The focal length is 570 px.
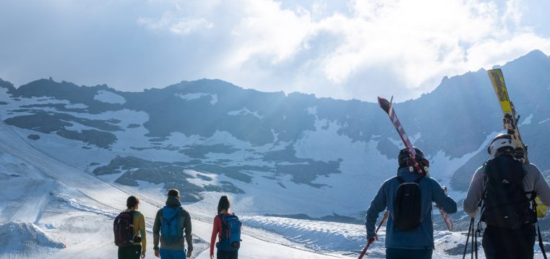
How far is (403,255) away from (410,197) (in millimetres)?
650

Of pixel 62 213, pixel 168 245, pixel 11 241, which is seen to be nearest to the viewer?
pixel 168 245

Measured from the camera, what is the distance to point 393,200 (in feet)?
21.1

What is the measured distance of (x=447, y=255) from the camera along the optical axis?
47476 millimetres

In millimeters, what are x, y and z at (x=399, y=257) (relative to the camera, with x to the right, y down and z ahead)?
(1380, 1421, 6302)

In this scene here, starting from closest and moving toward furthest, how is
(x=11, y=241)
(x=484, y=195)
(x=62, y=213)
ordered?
(x=484, y=195), (x=11, y=241), (x=62, y=213)

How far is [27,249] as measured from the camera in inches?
1515

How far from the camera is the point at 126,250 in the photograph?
1090 cm

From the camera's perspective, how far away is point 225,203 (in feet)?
36.4

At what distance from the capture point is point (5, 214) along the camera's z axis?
5518 cm

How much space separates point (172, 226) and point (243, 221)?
63.4m

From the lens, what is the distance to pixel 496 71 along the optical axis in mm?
9613

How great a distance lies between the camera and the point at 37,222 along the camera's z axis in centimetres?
4993

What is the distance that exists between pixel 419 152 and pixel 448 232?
5293 centimetres

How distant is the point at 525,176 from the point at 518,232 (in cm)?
60

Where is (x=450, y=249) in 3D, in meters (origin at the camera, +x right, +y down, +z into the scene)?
(15.25, 10.48, 49.45)

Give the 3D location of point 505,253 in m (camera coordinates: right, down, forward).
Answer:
(2.29, 1.23, 5.67)

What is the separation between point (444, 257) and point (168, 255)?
39.5 metres

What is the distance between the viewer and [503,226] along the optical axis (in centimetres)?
568

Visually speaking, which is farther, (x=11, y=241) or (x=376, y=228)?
(x=11, y=241)

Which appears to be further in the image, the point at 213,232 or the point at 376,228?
the point at 213,232

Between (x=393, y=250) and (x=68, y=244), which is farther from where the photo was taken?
(x=68, y=244)

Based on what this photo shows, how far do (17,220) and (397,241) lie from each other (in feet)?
177
